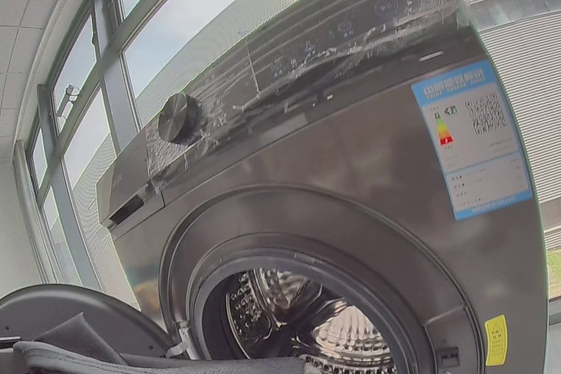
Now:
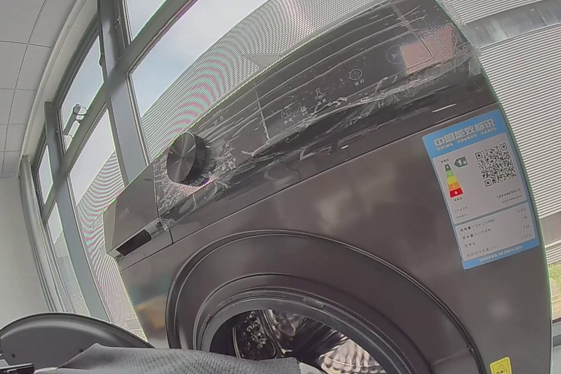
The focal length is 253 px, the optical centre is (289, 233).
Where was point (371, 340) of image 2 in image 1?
[364, 298]
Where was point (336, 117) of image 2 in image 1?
[325, 67]
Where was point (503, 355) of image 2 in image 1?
[499, 313]
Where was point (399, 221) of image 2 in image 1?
[389, 171]
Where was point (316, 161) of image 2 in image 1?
[305, 113]
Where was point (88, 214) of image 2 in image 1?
[84, 197]
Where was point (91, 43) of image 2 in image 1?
[83, 22]
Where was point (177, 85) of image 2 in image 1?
[171, 62]
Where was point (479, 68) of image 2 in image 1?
[468, 22]
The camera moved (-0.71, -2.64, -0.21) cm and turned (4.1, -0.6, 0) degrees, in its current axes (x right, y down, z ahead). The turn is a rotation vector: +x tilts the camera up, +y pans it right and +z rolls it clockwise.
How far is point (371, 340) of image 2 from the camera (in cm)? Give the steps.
Match in image 1: (364, 298)
Lens distortion: too large to triangulate
Depth by eye ~ 22.9 cm
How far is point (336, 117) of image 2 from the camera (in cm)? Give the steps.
Match in image 1: (325, 67)
Lens distortion: too large to triangulate
Depth by eye ~ 19.2 cm
